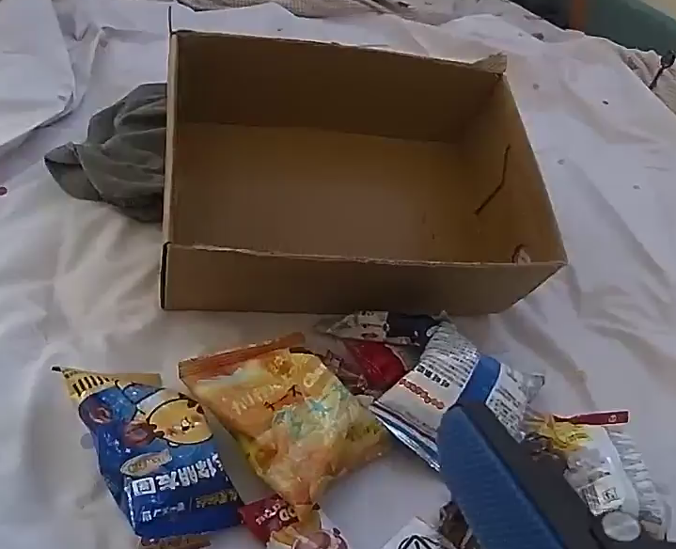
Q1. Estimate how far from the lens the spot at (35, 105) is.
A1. 52.4 centimeters

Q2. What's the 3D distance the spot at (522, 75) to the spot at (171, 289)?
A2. 78.3 centimeters

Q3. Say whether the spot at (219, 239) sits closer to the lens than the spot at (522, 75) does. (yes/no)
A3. yes

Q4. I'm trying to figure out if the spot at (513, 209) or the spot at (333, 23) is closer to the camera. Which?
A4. the spot at (513, 209)

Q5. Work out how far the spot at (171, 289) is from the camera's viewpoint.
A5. 36.5 centimeters

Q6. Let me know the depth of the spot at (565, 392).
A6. 42.9 centimeters

